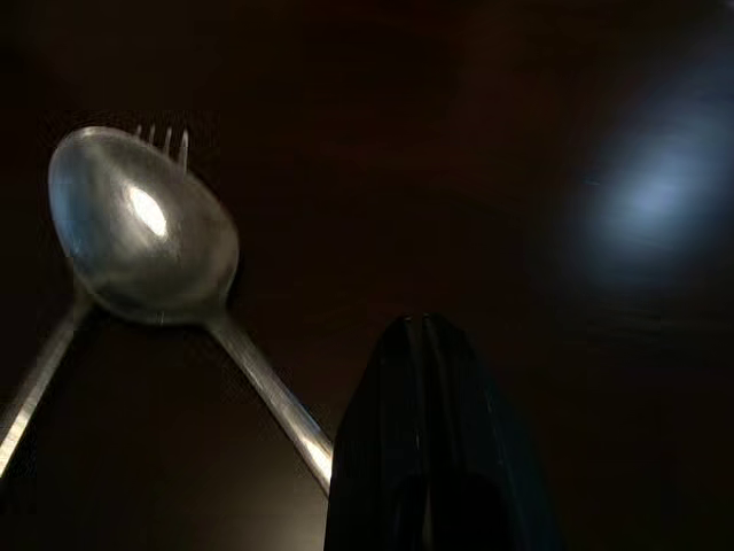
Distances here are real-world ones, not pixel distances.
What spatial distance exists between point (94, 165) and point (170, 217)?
0.026 metres

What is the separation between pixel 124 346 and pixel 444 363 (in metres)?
0.093

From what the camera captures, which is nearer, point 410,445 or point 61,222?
point 410,445

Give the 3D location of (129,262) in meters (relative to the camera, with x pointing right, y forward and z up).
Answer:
(-0.068, 0.130, 0.002)

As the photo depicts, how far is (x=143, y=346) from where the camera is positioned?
5.02 inches

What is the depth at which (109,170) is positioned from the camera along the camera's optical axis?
131 millimetres

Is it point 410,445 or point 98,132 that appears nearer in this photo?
point 410,445

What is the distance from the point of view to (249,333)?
127 millimetres

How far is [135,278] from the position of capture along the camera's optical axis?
0.129m

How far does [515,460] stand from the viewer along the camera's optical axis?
0.067 meters

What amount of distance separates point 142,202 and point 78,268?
0.026 metres

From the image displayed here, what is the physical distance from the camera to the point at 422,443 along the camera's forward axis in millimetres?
69

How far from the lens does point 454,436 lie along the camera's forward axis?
0.069 metres

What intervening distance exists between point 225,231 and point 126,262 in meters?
0.028

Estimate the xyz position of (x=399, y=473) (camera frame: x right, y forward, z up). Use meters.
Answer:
(0.004, 0.063, -0.028)

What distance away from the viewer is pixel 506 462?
6.7cm

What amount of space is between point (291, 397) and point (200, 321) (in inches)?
1.41

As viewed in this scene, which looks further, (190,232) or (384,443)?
(190,232)

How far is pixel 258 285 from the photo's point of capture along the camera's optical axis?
135 millimetres

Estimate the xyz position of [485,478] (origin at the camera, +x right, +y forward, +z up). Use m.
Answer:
(0.016, 0.064, -0.029)
